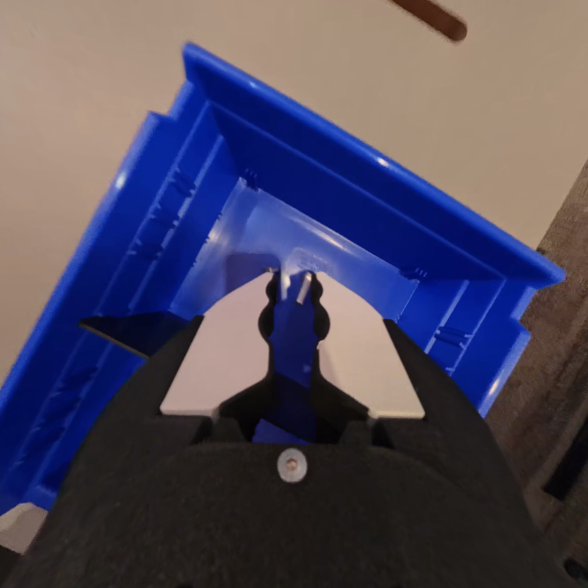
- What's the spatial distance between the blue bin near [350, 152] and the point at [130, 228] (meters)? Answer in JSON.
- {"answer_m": 0.120}
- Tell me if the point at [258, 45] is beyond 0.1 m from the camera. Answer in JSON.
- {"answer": true}
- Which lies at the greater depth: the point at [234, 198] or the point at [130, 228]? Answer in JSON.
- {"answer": "point at [234, 198]"}
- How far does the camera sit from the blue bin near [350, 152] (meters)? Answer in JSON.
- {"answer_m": 0.119}
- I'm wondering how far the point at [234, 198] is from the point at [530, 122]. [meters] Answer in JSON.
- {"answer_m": 0.274}
